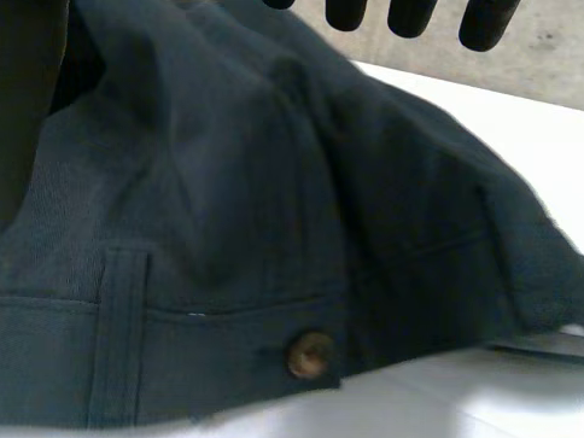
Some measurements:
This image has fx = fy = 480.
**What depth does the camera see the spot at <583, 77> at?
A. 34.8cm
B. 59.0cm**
B

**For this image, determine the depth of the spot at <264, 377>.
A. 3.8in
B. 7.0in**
B

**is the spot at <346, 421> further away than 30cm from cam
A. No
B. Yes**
A

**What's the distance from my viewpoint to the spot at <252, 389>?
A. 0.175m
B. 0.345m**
A

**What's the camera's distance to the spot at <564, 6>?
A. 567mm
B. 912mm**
A

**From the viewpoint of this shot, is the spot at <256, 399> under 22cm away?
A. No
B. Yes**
B

